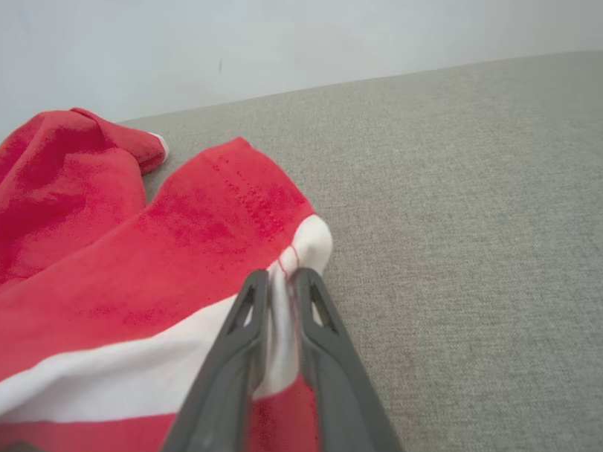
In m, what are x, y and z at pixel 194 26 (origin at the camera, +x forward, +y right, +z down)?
(0.566, -0.157, -0.291)

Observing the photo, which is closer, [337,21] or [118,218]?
[118,218]

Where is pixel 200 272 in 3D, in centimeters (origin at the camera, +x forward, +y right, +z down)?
(15.0, -4.2, 1.9)

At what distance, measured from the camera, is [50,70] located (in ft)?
1.982

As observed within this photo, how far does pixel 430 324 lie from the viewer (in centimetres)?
14.9

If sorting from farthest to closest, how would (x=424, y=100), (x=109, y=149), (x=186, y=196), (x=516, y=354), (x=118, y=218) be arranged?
1. (x=424, y=100)
2. (x=109, y=149)
3. (x=118, y=218)
4. (x=186, y=196)
5. (x=516, y=354)

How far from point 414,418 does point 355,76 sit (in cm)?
55.9

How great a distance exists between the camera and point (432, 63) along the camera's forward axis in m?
0.581

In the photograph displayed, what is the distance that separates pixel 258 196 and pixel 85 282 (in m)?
0.081

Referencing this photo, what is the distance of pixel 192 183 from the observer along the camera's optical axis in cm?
15.9

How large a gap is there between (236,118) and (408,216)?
21.8cm

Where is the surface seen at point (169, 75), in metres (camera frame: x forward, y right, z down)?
(0.605, -0.210, -0.238)

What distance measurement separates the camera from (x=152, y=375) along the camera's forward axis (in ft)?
0.393

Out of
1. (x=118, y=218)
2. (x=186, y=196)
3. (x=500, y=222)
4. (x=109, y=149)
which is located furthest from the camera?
(x=109, y=149)

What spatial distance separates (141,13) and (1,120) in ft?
1.116

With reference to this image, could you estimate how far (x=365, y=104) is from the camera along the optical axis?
0.327m

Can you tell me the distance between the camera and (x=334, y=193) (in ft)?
0.729

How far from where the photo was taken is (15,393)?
0.108 metres

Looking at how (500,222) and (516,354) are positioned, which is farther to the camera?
(500,222)

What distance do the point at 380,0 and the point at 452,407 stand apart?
56.4 centimetres

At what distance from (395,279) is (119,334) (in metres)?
0.119

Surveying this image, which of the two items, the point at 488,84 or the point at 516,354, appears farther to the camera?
the point at 488,84

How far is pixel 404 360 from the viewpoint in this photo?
0.458 ft
